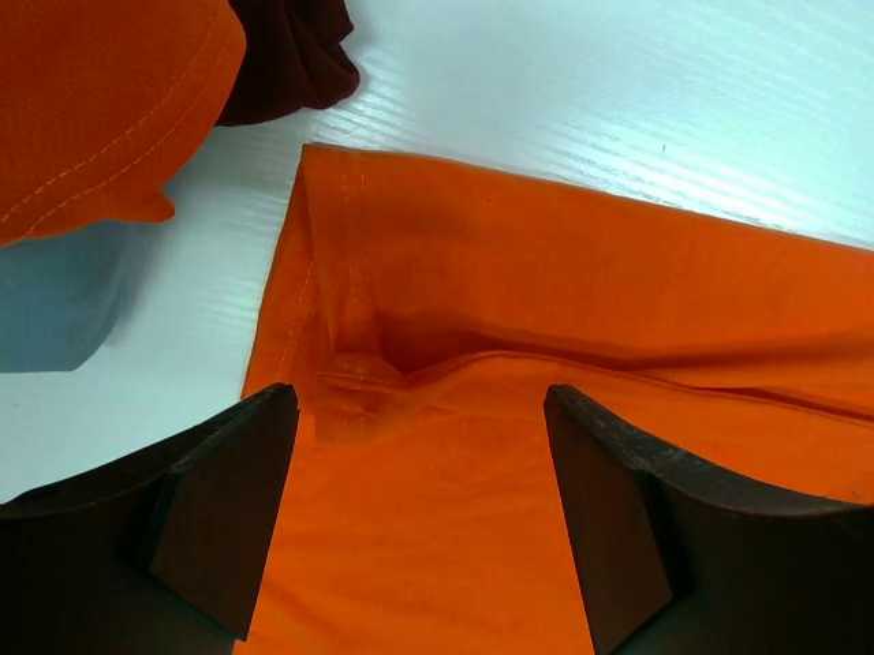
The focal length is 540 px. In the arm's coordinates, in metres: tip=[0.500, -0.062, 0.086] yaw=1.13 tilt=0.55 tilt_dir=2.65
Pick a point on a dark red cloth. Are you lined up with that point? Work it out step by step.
Dark red cloth: at (295, 67)
Where the gripper would land: (421, 319)
Error right in the picture: about -0.033 m
Error up in the picture: about 0.086 m
Picture right, in the arm's axes = (cos(yaw), sin(yaw)) = (cos(1.13), sin(1.13)) = (0.427, 0.904)
Picture up, in the arm's axes = (-sin(yaw), cos(yaw)) = (-0.904, 0.427)
Move = error right * picture right + error up * picture up = -0.033 * (0.427, 0.904) + 0.086 * (-0.904, 0.427) = (-0.092, 0.007) m
New position = tip + move = (0.500, -0.062) + (-0.092, 0.007) = (0.408, -0.055) m
Length of the move = sqrt((-0.092)^2 + 0.007^2) = 0.092 m
Lined up (within 0.02 m)? 0.092 >= 0.02, so no
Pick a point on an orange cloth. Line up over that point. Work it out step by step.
Orange cloth: at (441, 289)
Where the gripper would land: (421, 319)
Error right in the picture: about 0.008 m
Error up in the picture: about 0.013 m
Picture right, in the arm's axes = (cos(yaw), sin(yaw)) = (cos(1.13), sin(1.13)) = (0.427, 0.904)
Picture up, in the arm's axes = (-sin(yaw), cos(yaw)) = (-0.904, 0.427)
Move = error right * picture right + error up * picture up = 0.008 * (0.427, 0.904) + 0.013 * (-0.904, 0.427) = (-0.008, 0.013) m
New position = tip + move = (0.500, -0.062) + (-0.008, 0.013) = (0.492, -0.049) m
Length of the move = sqrt((-0.008)^2 + 0.013^2) = 0.015 m
Lined up before the move (within 0.02 m)? 0.015 < 0.02, so yes
